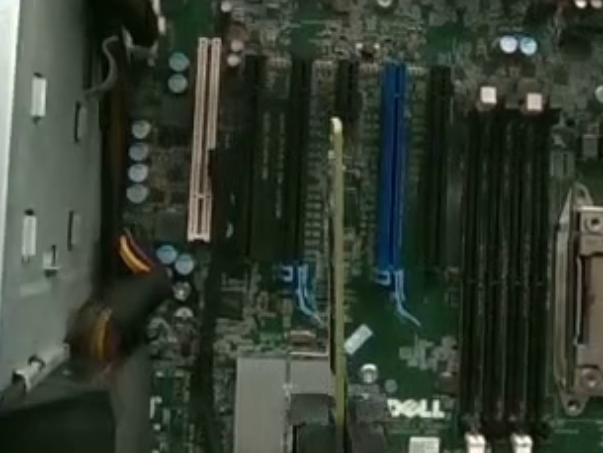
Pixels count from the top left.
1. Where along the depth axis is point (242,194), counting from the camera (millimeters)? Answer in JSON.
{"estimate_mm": 333}
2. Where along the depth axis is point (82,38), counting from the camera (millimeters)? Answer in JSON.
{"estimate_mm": 270}
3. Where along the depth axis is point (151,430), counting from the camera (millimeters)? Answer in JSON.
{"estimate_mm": 336}
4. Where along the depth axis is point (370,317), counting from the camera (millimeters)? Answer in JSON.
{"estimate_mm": 345}
